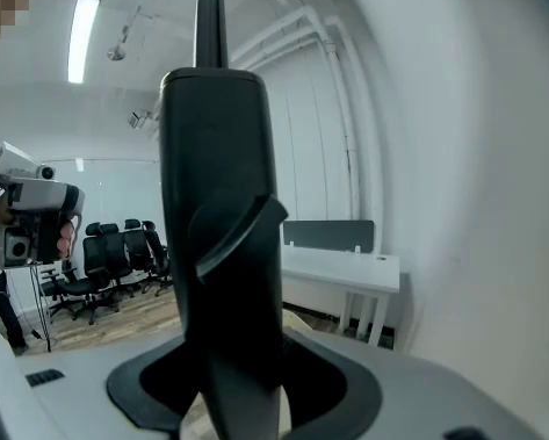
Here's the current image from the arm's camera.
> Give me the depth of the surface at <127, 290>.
1.97 m.
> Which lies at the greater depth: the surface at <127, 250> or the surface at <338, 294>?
The surface at <127, 250>.
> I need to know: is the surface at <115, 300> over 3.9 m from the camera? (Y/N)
N.
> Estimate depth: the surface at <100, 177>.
2.22 m.
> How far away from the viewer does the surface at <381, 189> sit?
1.21 m.
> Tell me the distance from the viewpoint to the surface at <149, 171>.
2.94 m.
